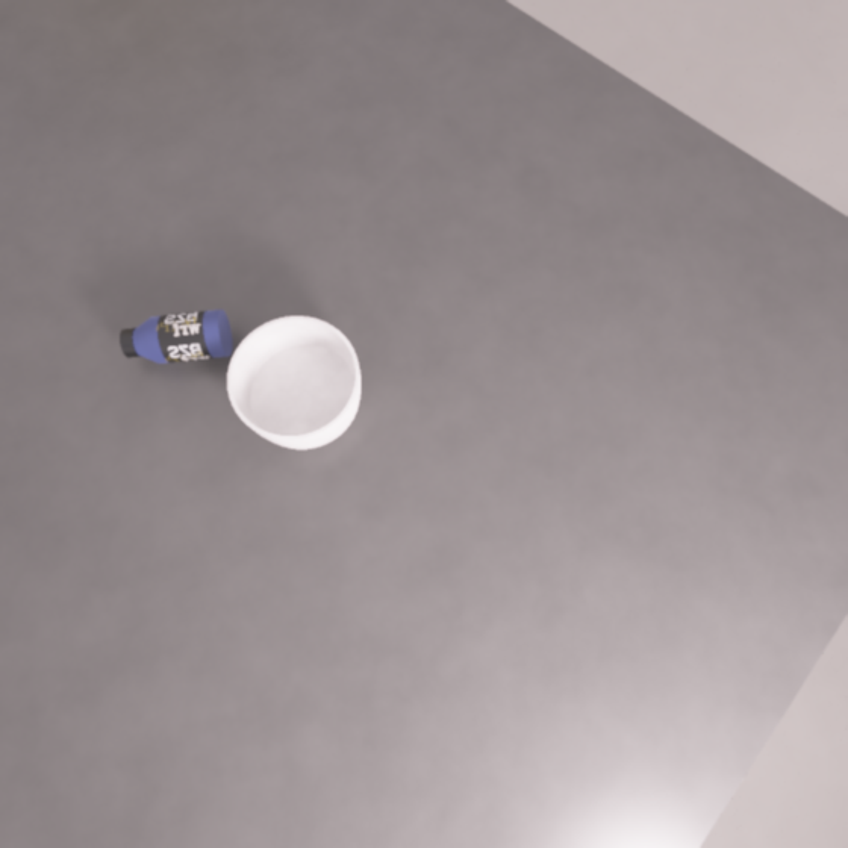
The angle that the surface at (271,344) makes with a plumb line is 7 degrees.
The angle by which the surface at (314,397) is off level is 0 degrees.
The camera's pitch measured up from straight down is 16 degrees.
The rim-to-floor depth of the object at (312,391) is 5 cm.
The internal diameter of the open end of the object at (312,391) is 12 cm.
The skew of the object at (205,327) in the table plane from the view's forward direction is 83 degrees.
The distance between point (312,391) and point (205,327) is 12 cm.
